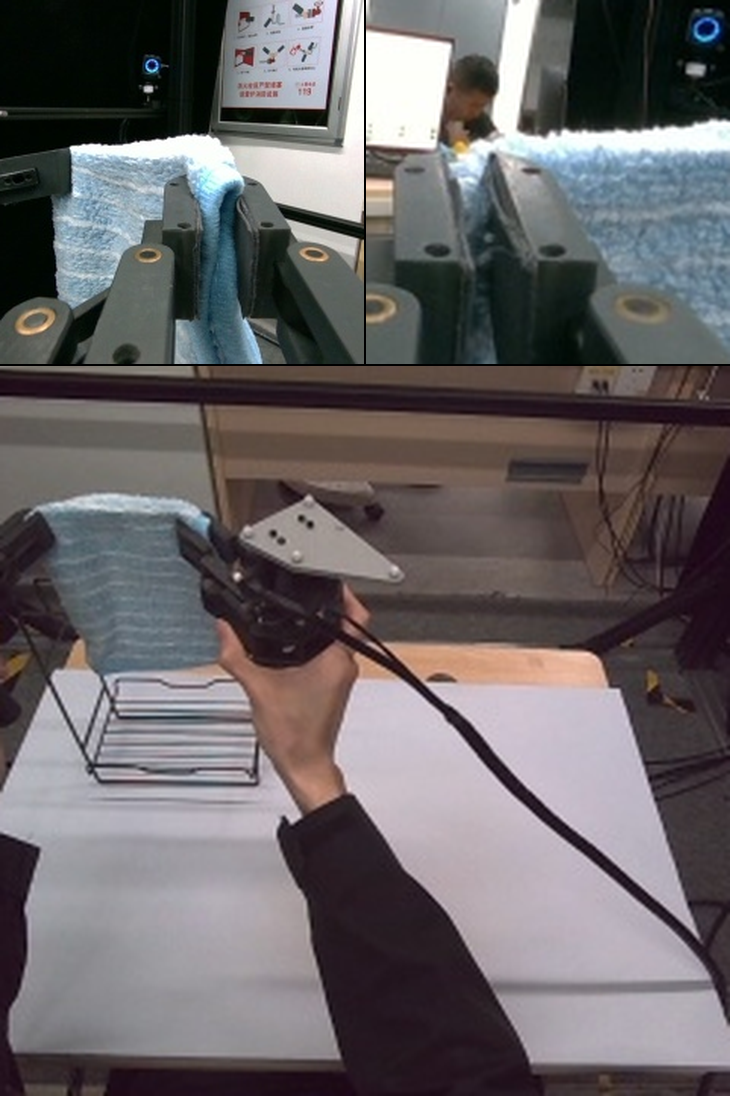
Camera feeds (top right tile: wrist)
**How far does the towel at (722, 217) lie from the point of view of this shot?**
About 0.141 m.

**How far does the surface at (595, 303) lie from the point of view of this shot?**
About 0.074 m.

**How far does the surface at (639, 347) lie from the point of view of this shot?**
About 0.067 m.

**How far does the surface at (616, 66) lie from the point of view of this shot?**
About 1.540 m.

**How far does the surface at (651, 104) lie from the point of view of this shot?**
About 1.576 m.

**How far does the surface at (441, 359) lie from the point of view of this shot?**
About 0.079 m.

